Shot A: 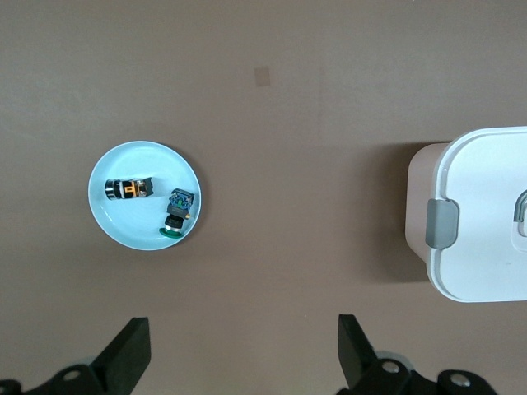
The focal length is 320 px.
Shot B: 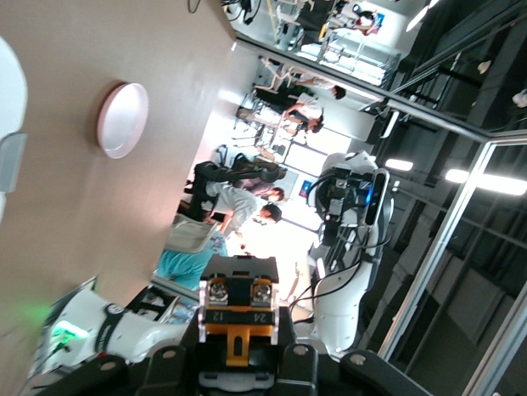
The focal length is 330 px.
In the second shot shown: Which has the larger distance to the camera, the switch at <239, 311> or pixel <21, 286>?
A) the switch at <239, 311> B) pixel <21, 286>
B)
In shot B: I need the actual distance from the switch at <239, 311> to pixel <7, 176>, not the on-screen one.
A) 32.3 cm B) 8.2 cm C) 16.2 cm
A)
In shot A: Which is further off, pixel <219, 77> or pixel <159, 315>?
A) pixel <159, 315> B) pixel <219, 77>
A)
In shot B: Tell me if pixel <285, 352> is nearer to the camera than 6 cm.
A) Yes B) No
B)
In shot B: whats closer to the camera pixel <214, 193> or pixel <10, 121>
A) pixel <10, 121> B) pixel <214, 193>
A)
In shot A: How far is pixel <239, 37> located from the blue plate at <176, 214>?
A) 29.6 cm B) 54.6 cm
A)
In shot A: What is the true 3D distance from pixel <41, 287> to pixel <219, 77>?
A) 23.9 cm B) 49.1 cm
B)
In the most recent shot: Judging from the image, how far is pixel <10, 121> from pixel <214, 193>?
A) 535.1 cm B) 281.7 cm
B)
